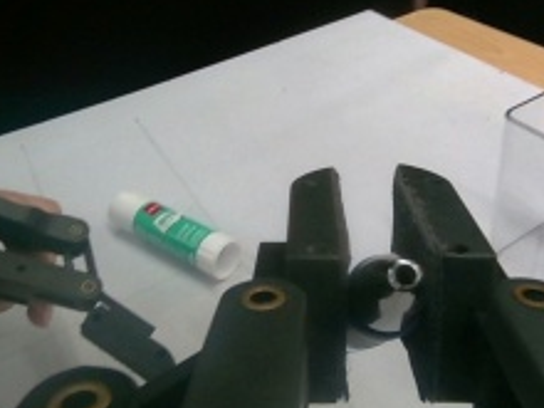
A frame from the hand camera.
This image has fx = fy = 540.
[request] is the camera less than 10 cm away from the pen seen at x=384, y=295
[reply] yes
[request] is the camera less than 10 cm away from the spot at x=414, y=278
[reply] yes
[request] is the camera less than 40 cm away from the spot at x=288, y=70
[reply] no
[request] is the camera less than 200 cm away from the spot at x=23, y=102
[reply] yes
